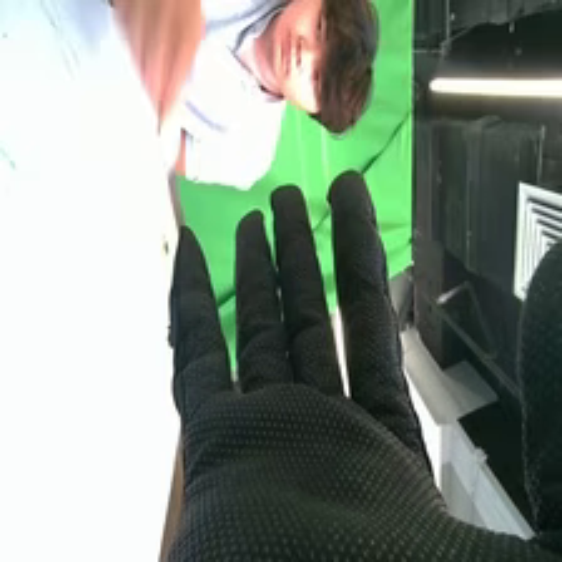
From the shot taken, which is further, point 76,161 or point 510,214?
point 510,214

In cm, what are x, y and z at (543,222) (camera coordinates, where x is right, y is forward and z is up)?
(169.6, 183.7, 20.9)

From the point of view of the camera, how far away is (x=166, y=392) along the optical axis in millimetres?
335

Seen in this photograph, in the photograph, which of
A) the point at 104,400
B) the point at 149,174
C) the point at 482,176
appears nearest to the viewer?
the point at 104,400

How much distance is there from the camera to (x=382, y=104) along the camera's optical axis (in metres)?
1.381

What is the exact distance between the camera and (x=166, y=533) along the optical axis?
286 millimetres

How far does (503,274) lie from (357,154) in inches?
61.32

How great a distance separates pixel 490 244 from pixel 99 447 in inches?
105.64

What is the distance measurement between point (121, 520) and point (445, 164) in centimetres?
289.4

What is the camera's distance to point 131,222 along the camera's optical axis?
1.023ft

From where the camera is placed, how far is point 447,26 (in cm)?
247.3

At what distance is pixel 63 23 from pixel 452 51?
9.797 feet

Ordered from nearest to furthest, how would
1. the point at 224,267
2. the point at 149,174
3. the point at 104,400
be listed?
the point at 104,400 < the point at 149,174 < the point at 224,267

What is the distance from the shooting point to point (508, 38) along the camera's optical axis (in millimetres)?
2074

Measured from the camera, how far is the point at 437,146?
102.57 inches

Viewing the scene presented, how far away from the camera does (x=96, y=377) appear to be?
0.218m

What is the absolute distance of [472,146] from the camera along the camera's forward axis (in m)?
2.275

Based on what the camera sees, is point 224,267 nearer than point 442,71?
Yes

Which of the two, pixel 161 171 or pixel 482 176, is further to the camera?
pixel 482 176

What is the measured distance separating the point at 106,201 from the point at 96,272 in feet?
0.161

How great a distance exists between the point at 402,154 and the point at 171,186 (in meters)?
1.321

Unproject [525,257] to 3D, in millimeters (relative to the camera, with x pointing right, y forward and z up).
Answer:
(1694, 1967, 85)

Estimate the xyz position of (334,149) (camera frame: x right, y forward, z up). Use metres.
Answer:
(0.246, 1.359, 0.350)
